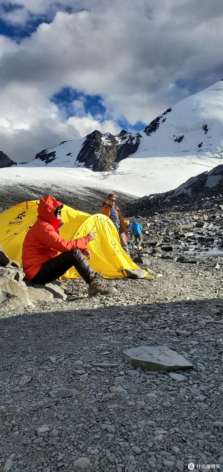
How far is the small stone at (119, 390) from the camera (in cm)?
249.6
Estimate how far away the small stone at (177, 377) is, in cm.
262.5
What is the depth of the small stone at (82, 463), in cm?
180.6
